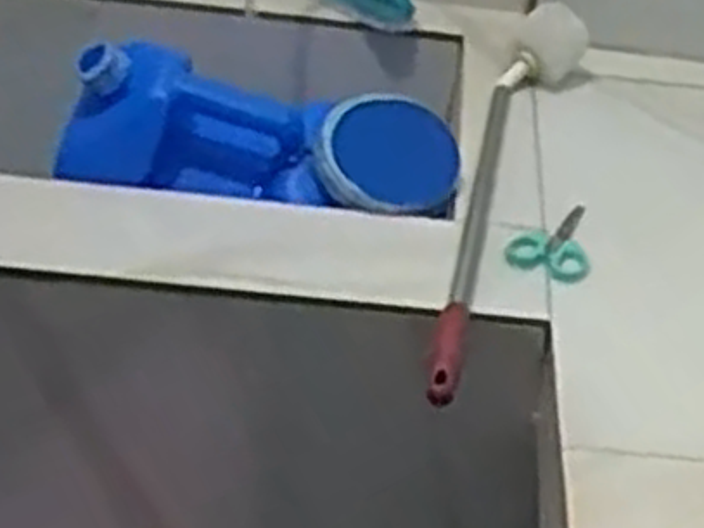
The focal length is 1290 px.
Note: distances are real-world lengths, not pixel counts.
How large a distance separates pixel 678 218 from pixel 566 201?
0.095m

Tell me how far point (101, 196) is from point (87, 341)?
0.134m

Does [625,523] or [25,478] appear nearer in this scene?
[625,523]

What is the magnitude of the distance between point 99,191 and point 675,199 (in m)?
0.467

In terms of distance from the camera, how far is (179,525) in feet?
3.456

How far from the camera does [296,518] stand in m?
1.055

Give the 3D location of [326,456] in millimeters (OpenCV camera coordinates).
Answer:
(-19, 149, 1020)

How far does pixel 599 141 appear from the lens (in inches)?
45.65

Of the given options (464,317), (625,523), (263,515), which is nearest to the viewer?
(625,523)

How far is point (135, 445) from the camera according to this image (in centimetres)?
100.0

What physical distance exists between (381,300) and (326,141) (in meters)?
0.193

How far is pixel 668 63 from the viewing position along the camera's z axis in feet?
4.313

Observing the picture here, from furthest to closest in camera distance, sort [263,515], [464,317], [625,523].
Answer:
[263,515] → [464,317] → [625,523]

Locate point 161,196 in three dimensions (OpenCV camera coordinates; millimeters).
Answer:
(-149, -54, 1040)

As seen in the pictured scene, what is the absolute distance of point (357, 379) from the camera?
38.26 inches

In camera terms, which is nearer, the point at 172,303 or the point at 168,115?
the point at 172,303

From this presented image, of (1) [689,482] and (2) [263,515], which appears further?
(2) [263,515]

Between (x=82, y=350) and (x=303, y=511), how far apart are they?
9.02 inches

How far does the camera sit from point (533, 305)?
0.948 m

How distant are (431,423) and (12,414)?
30.6 cm

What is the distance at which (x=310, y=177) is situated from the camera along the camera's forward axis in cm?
109.8

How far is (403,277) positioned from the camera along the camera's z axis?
3.136 feet

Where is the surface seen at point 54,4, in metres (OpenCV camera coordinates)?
(-0.301, -0.265, 1.340)
